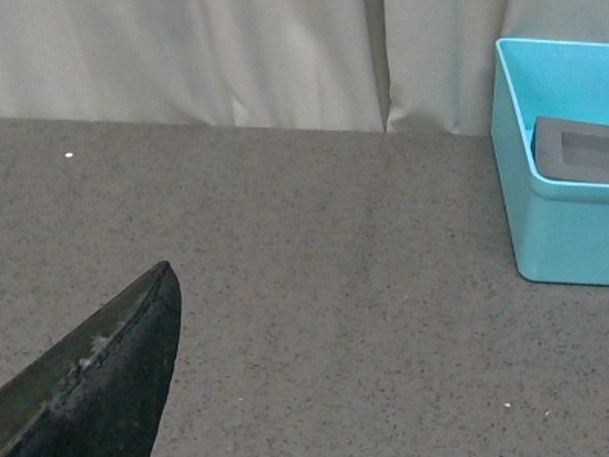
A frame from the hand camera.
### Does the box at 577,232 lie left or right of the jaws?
right

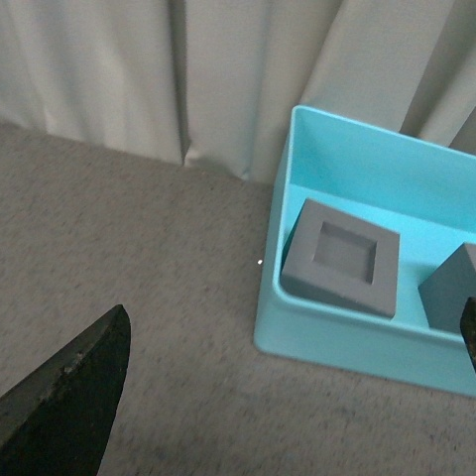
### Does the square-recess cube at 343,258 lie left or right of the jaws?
right

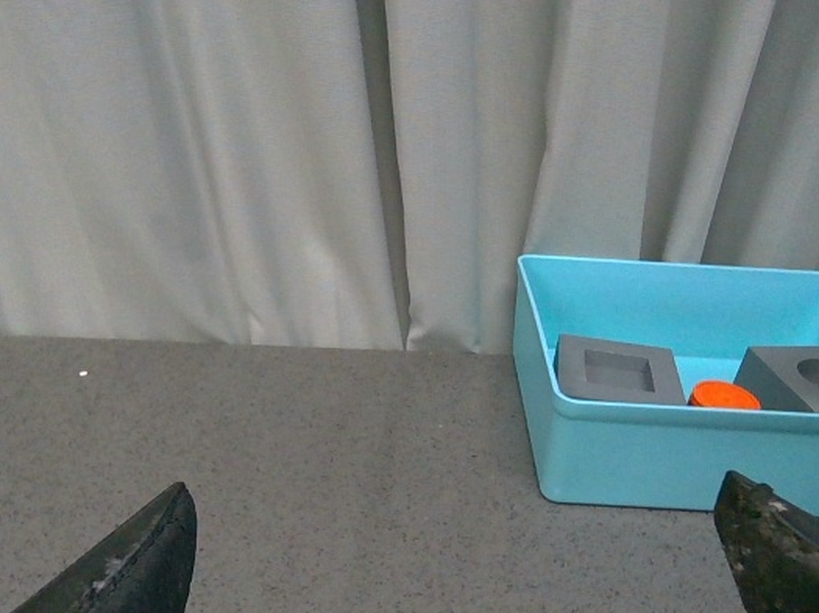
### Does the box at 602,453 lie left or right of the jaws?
right

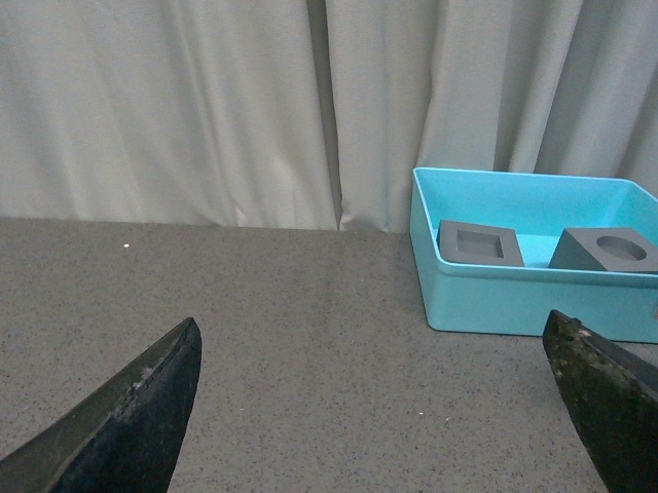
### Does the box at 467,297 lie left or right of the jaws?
right

